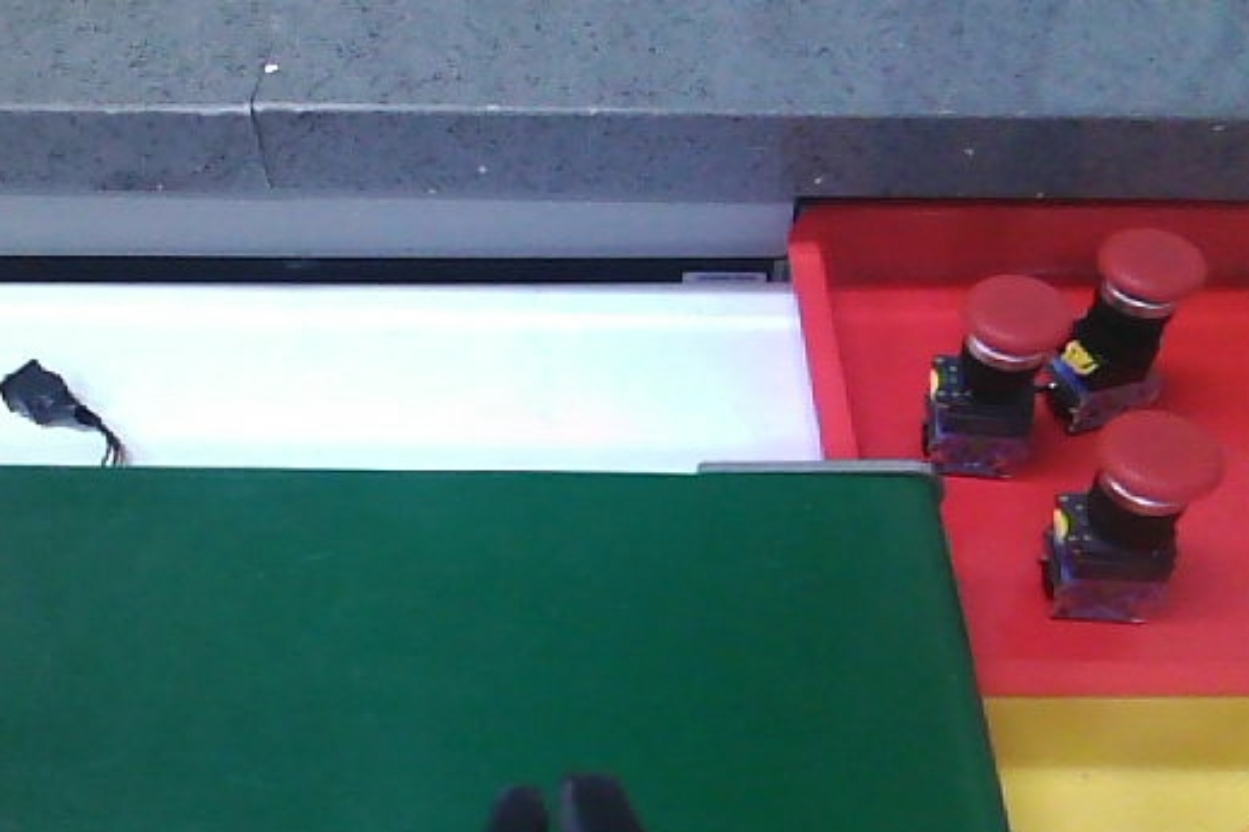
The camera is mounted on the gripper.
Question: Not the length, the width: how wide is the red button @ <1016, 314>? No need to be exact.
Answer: 4 centimetres

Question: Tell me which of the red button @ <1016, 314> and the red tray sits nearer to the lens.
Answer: the red button

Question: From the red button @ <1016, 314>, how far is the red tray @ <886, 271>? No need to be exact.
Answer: 12 centimetres

